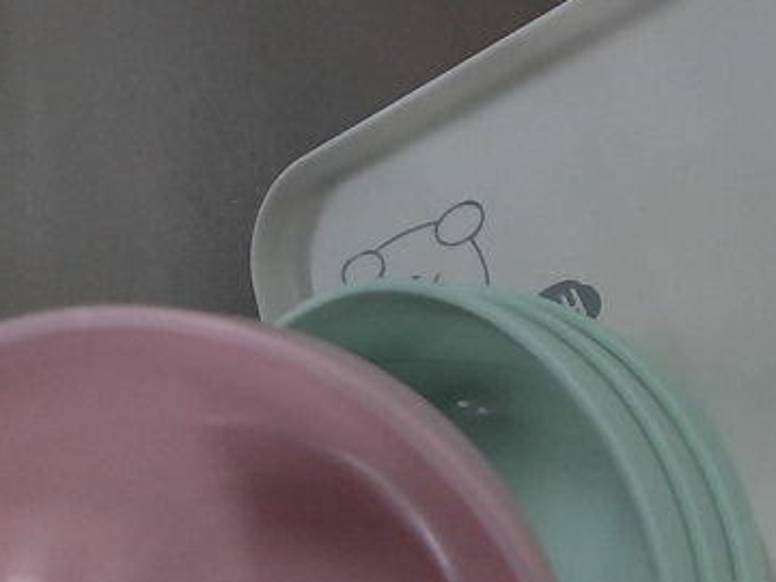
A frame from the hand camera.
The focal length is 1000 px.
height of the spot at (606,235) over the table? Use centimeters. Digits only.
0.0
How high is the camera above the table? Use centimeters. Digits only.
25.6
